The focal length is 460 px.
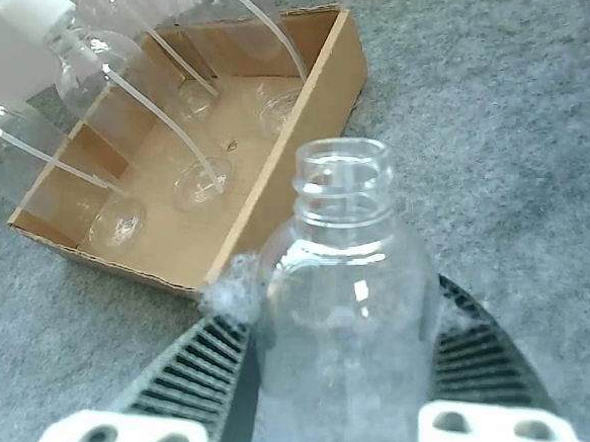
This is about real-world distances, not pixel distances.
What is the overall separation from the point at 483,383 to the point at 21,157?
0.219 metres

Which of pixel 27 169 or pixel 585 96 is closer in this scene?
pixel 585 96

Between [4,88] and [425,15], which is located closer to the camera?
[425,15]

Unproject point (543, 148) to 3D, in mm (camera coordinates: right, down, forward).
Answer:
(101, -30, 185)

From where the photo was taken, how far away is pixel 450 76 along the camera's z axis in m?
0.225

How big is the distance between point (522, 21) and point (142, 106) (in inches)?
7.40

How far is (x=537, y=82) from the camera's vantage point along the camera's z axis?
0.664 feet

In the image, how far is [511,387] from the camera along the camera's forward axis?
0.086 m

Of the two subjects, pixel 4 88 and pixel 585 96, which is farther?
pixel 4 88

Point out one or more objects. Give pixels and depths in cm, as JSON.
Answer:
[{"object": "open bottle", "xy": [345, 280], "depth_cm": 10.5}]

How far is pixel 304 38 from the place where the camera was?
0.803 ft

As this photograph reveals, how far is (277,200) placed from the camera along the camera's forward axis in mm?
194

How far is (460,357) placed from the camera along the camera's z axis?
0.097 metres

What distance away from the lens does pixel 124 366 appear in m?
0.219

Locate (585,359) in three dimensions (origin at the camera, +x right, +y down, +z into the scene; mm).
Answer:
(91, 43, 142)

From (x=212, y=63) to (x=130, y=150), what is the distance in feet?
0.192

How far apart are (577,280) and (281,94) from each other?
17.9 cm

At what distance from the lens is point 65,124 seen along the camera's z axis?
0.372 m
